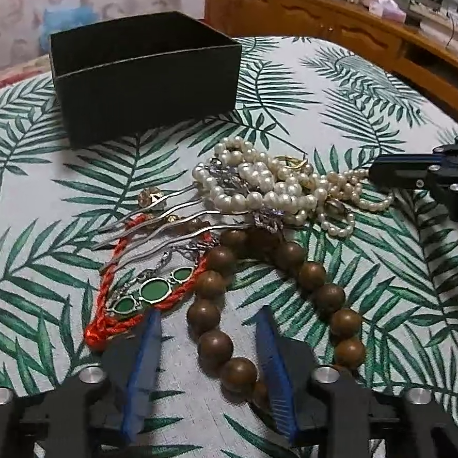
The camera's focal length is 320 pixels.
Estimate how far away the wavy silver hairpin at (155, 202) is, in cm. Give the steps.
Physical size ≈ 6.0 cm
Edge pixels: (94, 233), (194, 184)
Size in the image = √((194 - 94)² + (233 - 184)²) = 111 px
Distance = focal length · physical size / size in the image = 320 · 6.0 / 111 = 17.3 cm
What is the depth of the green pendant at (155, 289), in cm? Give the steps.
Physical size ≈ 1.4 cm
Edge pixels: (141, 298), (168, 282)
Size in the image = √((168 - 141)² + (298 - 282)²) = 31 px
Distance = focal length · physical size / size in the image = 320 · 1.4 / 31 = 14.5 cm
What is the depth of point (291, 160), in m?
0.198
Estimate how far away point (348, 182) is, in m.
0.187
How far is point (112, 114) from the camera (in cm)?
19.1
